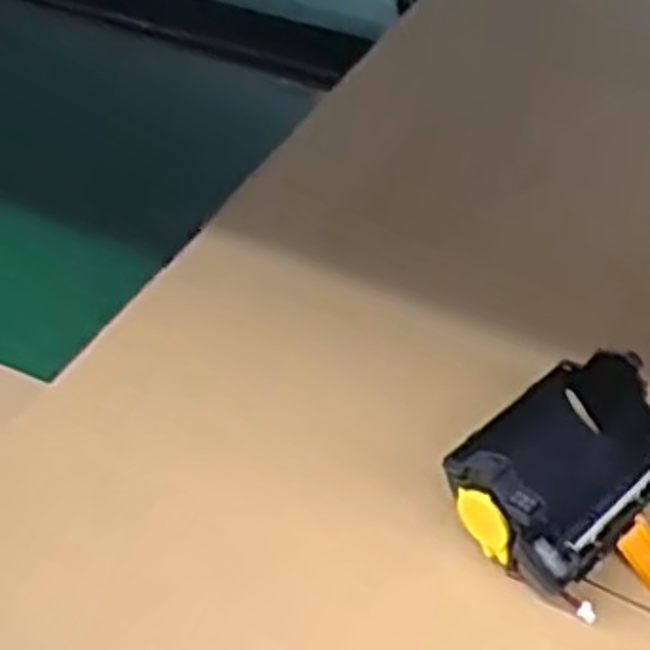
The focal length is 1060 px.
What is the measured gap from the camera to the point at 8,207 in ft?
2.746

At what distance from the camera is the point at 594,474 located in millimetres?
342

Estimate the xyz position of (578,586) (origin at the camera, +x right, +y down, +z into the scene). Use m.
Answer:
(0.077, 0.080, 0.319)

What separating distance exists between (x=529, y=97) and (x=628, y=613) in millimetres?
259

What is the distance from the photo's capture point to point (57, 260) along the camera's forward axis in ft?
3.026

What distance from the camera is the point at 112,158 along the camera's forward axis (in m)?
0.882

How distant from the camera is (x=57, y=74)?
0.817 m

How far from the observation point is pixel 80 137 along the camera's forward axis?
2.816 ft

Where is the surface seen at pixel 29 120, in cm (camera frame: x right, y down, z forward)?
(-22.4, -15.7, 83.4)

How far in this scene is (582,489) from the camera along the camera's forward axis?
337 mm

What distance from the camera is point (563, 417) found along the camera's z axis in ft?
1.162

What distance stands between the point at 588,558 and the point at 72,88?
2.120 ft

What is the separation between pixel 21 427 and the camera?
1.297 ft

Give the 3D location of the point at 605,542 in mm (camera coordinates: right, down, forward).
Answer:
(83, 64, 307)
